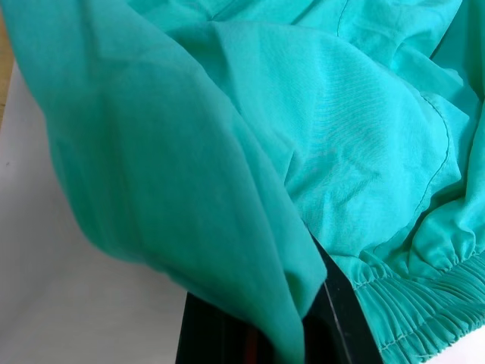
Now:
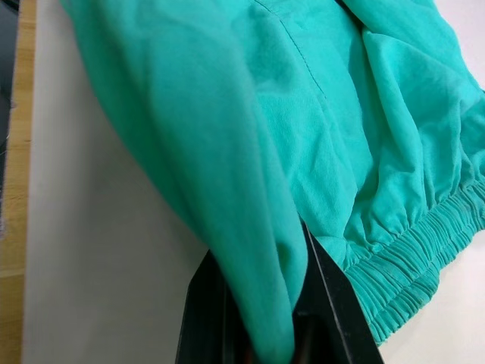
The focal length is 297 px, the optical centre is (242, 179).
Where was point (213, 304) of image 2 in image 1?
on the gripper
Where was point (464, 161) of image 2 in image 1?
out of view
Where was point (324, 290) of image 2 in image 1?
on the gripper
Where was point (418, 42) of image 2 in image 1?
out of view
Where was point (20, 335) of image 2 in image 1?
out of view
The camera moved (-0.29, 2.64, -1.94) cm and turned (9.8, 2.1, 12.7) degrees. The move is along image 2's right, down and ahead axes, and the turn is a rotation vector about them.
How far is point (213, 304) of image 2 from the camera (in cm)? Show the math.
Match in image 1: it moves with the camera, so can't triangulate
Estimated depth ≈ 6.0 cm
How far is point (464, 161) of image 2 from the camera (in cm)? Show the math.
Match in image 1: out of view, so can't triangulate
Estimated depth ≈ 14.4 cm
